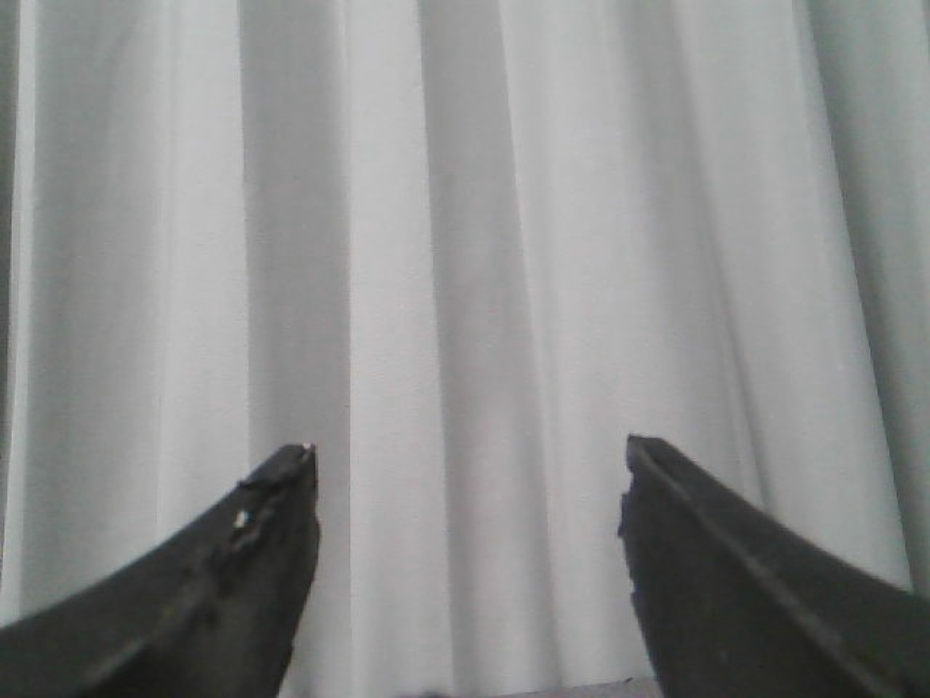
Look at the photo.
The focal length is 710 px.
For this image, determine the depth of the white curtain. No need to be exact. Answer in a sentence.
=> The depth is 663mm.
